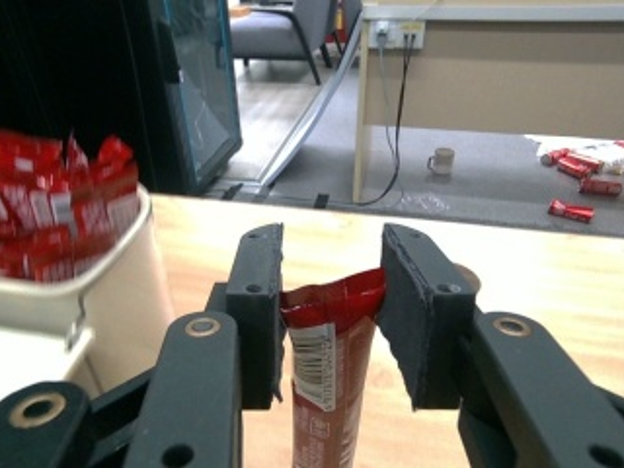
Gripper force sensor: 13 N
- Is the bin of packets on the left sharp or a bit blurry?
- The packets in the bin on the left look a bit blurry.
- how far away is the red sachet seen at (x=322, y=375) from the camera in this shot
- 9.6 centimetres
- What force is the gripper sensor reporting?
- The gripper force sensor is reporting 13 N.
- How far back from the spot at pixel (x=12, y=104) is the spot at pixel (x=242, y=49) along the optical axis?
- 173.2 centimetres
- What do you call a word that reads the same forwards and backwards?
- A word that reads the same both ways is called a palindrome.
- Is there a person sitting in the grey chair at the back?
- No, nobody can be seen sitting in the grey chair.
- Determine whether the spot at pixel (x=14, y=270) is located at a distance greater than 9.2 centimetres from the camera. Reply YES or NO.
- YES
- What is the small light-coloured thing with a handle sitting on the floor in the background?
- It looks like a mug.
